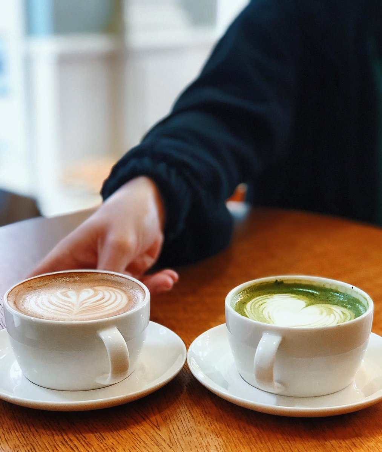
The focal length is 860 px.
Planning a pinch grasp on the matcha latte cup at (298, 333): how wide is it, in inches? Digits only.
4.0

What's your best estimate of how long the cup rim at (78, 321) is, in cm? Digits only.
10.3

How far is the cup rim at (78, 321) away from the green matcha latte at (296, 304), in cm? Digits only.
16.7

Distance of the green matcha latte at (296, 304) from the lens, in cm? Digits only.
65.2

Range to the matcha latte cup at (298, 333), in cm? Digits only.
59.5

